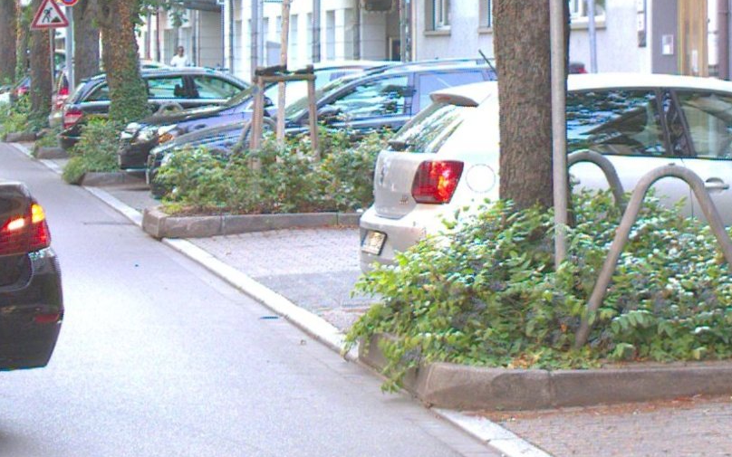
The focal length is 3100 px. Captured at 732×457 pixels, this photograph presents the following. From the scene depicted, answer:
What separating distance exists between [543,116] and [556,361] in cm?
154

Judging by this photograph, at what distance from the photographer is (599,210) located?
1553 cm

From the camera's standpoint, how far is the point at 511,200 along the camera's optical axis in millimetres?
17276

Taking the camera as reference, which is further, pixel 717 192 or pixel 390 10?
pixel 390 10

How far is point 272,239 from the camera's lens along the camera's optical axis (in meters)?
27.1

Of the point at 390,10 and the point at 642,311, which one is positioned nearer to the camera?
the point at 642,311

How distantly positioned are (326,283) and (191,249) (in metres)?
4.76

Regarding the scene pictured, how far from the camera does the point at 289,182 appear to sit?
92.9ft

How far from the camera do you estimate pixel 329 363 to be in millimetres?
16556

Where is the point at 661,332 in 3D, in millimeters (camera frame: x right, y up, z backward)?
(1347, -471, -14241)

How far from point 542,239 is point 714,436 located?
8.03ft

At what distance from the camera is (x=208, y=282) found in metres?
22.6

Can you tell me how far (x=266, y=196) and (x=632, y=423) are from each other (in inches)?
668

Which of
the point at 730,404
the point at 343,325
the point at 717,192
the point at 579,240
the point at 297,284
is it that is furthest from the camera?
the point at 297,284

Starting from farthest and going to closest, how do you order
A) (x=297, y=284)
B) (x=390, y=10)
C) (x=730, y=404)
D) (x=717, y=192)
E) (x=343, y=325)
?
1. (x=390, y=10)
2. (x=297, y=284)
3. (x=343, y=325)
4. (x=717, y=192)
5. (x=730, y=404)

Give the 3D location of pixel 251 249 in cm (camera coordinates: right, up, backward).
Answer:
(-96, -17, -2601)

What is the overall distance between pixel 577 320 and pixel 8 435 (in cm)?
285

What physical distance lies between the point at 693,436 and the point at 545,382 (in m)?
0.98

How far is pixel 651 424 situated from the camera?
532 inches

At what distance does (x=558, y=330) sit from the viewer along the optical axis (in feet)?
47.4

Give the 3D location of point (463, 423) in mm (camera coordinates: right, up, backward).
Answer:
(435, -864, -13902)

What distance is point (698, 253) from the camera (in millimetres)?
16018
